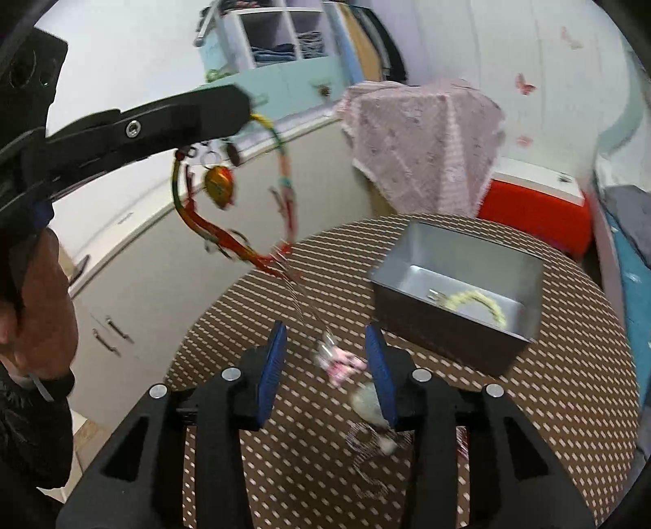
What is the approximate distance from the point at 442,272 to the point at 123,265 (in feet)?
2.432

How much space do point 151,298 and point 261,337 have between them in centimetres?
57.0

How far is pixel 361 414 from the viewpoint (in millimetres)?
178

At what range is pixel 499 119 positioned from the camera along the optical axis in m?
0.942

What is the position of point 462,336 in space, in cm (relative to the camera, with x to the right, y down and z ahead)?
(10.6, 5.4, 16.8)

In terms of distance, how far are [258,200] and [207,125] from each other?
2.552 feet

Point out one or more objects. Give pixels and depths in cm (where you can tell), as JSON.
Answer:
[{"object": "pink charm", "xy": [340, 368], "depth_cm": 21.8}, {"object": "colorful bracelet", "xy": [228, 212]}, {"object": "bench", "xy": [549, 387]}]

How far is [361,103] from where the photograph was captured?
0.896 m

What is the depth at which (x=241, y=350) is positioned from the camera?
257 mm

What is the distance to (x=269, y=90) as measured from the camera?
2.499 feet

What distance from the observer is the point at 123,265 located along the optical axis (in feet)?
1.745

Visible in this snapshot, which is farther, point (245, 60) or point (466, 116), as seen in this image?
point (466, 116)

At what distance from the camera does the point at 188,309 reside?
728mm

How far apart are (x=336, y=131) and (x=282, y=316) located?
91.7 centimetres

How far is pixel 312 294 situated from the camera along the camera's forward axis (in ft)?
0.981

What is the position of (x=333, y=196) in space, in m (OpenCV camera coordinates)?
(0.040, -0.299, 1.065)

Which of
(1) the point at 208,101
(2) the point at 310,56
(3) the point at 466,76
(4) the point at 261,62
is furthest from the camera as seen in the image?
(3) the point at 466,76

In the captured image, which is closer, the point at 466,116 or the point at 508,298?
the point at 508,298
